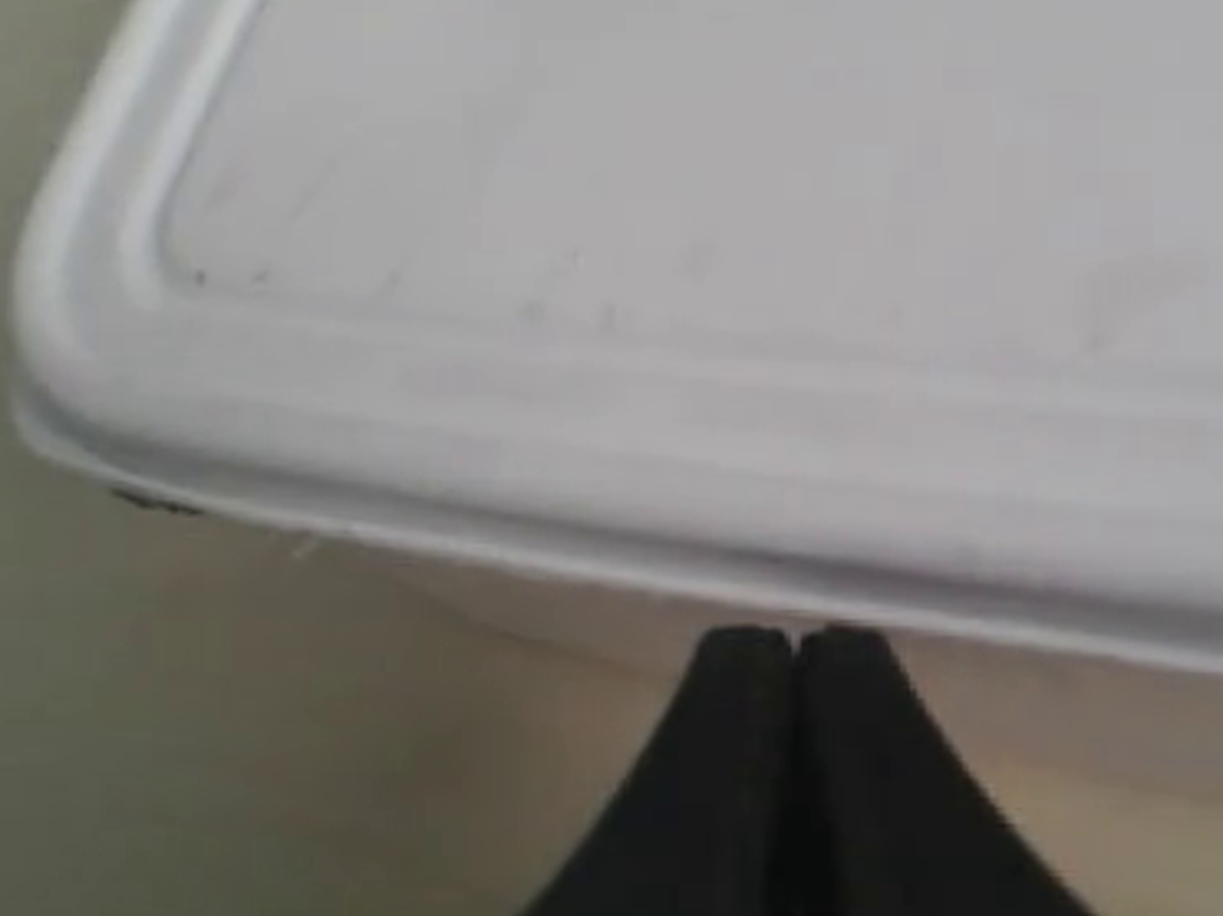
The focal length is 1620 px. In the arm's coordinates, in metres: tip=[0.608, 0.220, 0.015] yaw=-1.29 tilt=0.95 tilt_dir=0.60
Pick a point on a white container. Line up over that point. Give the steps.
White container: pixel (1109, 110)
Spot straight below the gripper: (800, 748)
Offset right in the image ≈ 0.028 m
Offset up in the image ≈ 0.049 m
Image right, in the arm's axes = (cos(yaw), sin(yaw)) = (cos(-1.29), sin(-1.29)) = (0.277, -0.961)
Image up, in the arm's axes = (-sin(yaw), cos(yaw)) = (0.961, 0.277)
Move = offset right * image right + offset up * image up = 0.028 * (0.277, -0.961) + 0.049 * (0.961, 0.277) = (0.055, -0.013) m
Goal = tip + move = (0.608, 0.220) + (0.055, -0.013) = (0.663, 0.207) m
Length of the move = sqrt(0.055^2 + (-0.013)^2) = 0.057 m
Already lined up (within 0.02 m)? 0.057 >= 0.02, so no
